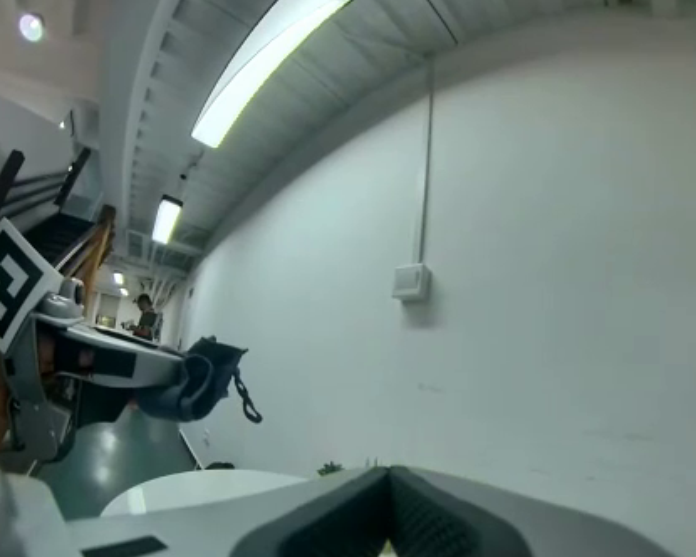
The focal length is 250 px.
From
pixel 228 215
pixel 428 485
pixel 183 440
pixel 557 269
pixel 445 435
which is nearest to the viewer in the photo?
pixel 428 485

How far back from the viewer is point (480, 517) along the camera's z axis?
0.144 feet

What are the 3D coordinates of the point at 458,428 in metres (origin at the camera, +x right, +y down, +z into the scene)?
(0.236, 0.320, 0.446)

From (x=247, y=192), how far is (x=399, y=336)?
7.976 ft

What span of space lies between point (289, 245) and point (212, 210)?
83.34 inches

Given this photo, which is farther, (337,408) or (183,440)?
(183,440)

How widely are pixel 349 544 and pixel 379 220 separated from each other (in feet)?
2.863

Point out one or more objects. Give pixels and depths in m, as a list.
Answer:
- cloth (202, 376): 0.178 m

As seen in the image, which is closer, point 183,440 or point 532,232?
point 532,232

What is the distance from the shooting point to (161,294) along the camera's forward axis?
14.657ft

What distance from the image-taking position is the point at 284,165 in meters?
1.931

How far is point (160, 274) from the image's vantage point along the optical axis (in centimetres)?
407.8

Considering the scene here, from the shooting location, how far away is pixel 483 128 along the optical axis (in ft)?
2.249

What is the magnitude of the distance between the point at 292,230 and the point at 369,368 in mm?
922

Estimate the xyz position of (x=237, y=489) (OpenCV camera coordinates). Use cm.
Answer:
(-30.7, 50.6, 48.6)

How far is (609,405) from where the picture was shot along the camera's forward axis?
10.19 inches

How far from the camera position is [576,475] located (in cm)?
24.4

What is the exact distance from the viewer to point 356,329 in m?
0.779
